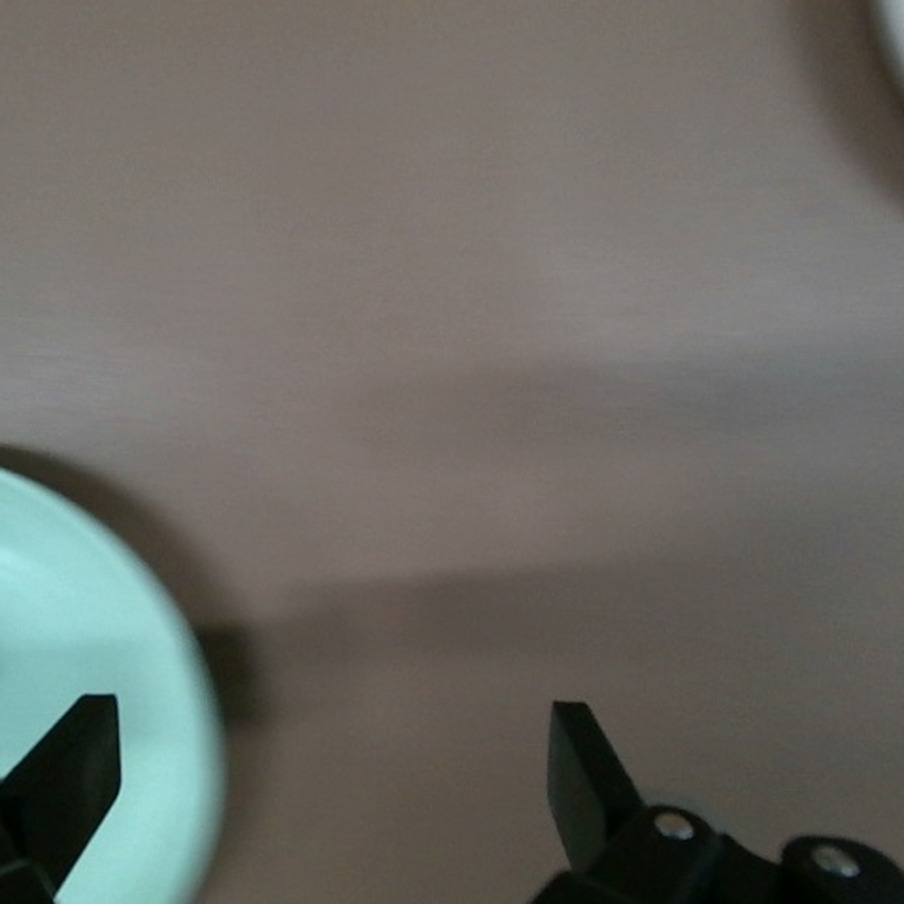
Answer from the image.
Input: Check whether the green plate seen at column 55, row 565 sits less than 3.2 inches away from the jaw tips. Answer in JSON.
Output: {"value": false}
